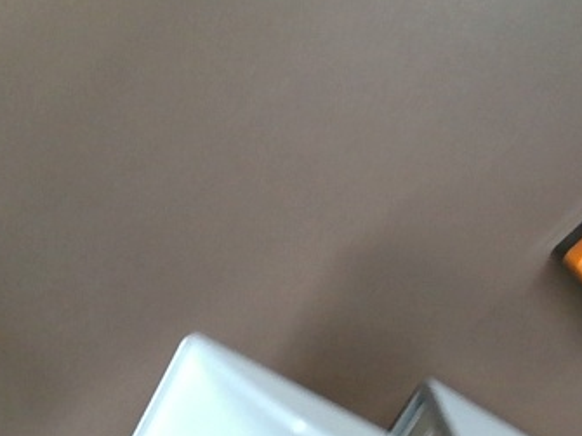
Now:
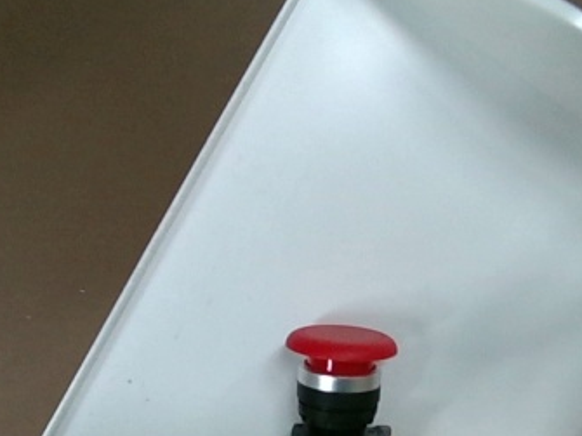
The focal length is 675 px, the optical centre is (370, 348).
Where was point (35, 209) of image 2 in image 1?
[32, 401]
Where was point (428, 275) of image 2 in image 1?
out of view
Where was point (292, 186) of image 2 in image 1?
out of view
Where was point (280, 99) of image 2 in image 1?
[166, 426]
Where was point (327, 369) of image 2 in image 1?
out of view
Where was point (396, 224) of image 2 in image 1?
out of view
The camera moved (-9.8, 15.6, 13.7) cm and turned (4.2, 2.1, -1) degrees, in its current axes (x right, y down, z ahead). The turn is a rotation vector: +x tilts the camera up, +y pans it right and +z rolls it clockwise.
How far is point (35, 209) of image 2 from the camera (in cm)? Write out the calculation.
Same point in image 1: (32, 401)
Lens distortion: small
With the camera's turn undone = (32, 401) rotated by (-4.2, -2.1, 1) degrees = (-4, 446)
Parallax in y = 446 - 209 = 237 px
Pixels from centre = 446 - 348 = 98 px
Depth = (focal length × move down - pixels from centre × move ahead) / parallax = (675 × 15.6 - 98 × 13.7) / 237 = (10530 - 1342.6) / 237 = 9187.4 / 237 = 38.8 cm
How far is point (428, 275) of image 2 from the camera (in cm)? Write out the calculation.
Same point in image 1: out of view, so can't triangulate
Depth by eye ≈ 25.2 cm
